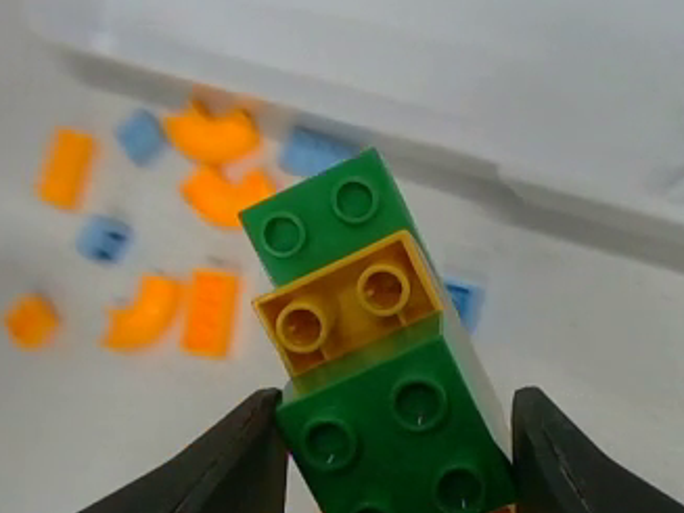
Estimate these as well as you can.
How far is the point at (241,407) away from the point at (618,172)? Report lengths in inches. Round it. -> Roughly 7 in.
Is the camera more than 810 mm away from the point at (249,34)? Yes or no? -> no
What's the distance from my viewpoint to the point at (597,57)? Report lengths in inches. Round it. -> It's about 10 in away.
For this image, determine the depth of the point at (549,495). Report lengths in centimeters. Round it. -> I'd estimate 10 cm.
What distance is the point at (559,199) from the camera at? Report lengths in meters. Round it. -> I'd estimate 0.24 m.
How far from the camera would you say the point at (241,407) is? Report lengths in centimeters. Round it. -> Its depth is about 13 cm.
